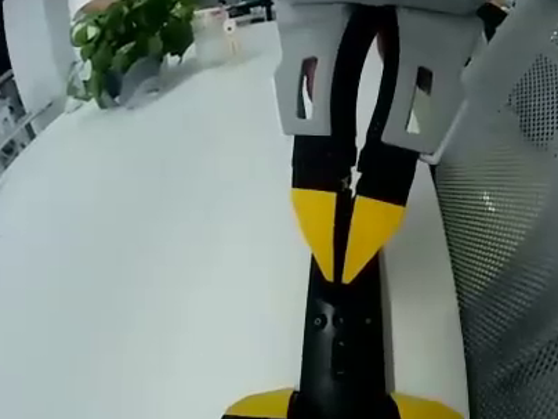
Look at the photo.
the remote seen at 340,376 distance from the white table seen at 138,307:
13.9 cm.
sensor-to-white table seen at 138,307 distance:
17.4 cm.
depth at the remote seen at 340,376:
11.0 cm.
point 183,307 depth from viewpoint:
16.8 cm.
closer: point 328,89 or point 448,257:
Point 328,89.
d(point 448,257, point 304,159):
11.1 cm.
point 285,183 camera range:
23.6 cm.
